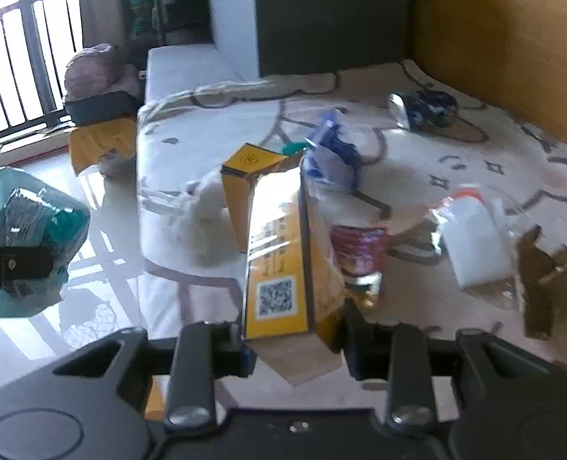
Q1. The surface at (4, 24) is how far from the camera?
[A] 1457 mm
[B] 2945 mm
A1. A

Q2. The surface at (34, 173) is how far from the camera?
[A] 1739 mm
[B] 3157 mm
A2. A

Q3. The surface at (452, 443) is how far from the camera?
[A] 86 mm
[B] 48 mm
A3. B

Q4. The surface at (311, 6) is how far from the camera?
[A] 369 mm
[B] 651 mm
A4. B

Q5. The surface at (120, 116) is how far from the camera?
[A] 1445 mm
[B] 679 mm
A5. A

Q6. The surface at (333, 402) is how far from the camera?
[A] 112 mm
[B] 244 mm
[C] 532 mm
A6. B

